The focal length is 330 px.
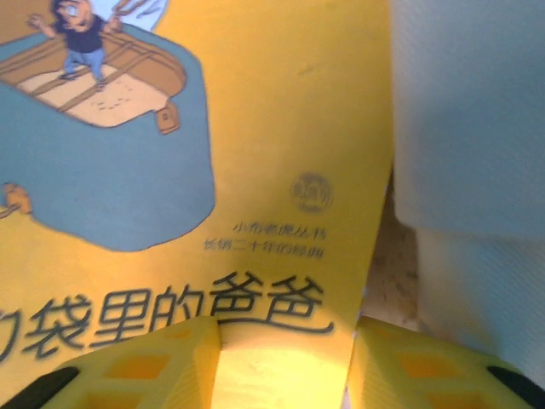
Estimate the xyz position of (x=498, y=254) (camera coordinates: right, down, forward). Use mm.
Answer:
(42, 9, 61)

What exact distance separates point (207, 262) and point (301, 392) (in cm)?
4.8

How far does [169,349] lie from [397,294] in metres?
0.060

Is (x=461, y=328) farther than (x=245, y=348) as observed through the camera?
No

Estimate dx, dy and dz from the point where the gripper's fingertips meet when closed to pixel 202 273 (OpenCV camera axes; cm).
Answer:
(-2.1, -1.6, 0.0)

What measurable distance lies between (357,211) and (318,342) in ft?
0.122

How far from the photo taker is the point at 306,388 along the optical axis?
97mm

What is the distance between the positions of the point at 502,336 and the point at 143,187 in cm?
9.3

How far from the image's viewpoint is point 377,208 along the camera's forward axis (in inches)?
3.31

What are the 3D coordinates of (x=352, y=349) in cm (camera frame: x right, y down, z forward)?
(2.0, 3.6, 8.5)

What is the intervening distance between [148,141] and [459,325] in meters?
0.089

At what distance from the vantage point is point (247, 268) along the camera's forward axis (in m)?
0.091

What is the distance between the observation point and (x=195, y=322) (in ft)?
0.277

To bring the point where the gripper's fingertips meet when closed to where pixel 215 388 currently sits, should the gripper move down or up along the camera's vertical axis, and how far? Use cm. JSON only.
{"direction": "down", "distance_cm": 1.9}

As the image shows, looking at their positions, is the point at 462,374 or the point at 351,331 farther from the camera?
the point at 351,331

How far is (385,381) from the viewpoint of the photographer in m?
0.061

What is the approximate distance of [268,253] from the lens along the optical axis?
0.296 feet

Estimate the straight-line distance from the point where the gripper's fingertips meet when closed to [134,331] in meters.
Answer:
0.043

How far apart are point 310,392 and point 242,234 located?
52 millimetres

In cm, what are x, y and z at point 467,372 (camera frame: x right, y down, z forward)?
(3.6, 3.0, 6.1)

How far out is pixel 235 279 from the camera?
3.60 inches

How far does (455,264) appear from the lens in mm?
67

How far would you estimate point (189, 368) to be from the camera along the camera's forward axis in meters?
0.069

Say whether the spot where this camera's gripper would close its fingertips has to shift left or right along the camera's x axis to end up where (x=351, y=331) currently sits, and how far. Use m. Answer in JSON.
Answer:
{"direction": "right", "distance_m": 0.019}
